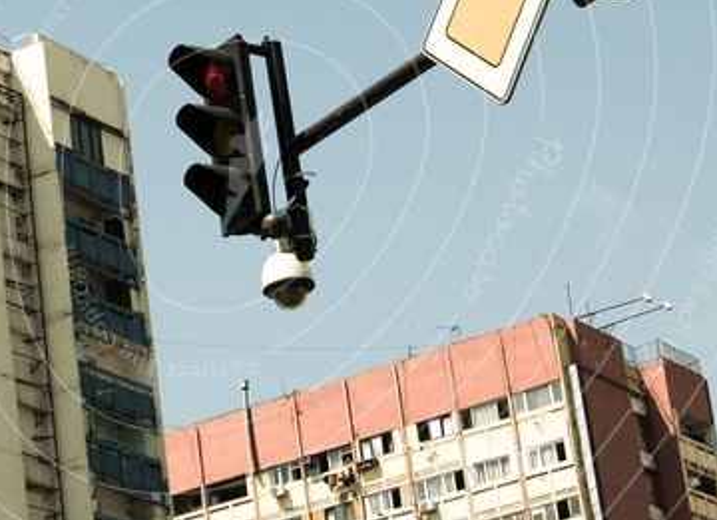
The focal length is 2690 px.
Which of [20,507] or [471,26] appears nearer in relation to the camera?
[471,26]

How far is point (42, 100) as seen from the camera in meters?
71.2

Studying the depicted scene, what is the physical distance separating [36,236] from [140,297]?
3.75 m

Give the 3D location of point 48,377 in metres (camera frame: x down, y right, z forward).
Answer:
(2.98, -7.83, 67.84)

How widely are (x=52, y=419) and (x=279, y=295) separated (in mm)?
51789

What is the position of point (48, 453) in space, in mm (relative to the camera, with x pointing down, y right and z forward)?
(4832, -7739, 67058)

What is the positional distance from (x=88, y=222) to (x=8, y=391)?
20.8 feet

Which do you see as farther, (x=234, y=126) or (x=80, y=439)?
(x=80, y=439)

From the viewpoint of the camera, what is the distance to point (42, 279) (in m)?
68.9

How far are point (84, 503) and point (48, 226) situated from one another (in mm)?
7543

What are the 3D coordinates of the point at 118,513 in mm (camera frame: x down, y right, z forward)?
(6390, -6060, 67839)

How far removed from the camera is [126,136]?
73.9m

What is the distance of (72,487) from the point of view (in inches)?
2629

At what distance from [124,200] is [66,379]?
680cm

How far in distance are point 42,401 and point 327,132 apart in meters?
52.0

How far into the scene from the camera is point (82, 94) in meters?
72.8

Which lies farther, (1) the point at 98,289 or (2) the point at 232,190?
(1) the point at 98,289

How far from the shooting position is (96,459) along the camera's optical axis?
67.6 m

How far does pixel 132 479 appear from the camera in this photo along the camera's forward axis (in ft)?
226

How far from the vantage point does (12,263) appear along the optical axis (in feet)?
224

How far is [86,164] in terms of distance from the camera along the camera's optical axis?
71666mm
